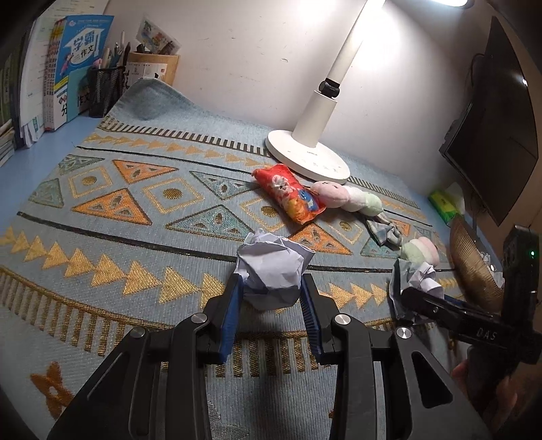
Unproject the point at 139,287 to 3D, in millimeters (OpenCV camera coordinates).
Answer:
(-83, 39, 111)

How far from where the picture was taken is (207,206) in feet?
0.598

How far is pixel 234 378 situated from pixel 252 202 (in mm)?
159

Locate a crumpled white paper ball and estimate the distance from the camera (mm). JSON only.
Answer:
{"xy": [271, 271], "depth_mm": 105}

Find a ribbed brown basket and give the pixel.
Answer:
(474, 264)

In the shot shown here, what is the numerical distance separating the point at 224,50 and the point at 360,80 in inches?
10.49

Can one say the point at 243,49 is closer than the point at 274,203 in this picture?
No

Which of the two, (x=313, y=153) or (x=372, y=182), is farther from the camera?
(x=372, y=182)

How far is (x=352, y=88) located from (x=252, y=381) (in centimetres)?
46.7

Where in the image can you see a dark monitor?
(498, 135)

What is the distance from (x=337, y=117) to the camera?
37.2 centimetres

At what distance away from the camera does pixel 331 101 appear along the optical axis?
28.2cm

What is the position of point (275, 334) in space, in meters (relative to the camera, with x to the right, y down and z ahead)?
(0.004, 0.071, 0.122)

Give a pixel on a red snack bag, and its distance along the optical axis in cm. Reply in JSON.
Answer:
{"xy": [291, 193], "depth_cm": 20.1}

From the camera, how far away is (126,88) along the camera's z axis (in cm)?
21.5

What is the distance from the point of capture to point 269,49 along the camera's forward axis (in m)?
0.269

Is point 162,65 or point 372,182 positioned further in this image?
point 372,182

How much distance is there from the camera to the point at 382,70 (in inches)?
11.43

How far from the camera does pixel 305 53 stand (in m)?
0.276

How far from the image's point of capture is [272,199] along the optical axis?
22.2 cm

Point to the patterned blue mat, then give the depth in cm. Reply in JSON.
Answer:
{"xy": [102, 237], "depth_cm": 12.0}

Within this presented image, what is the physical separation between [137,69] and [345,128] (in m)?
0.408
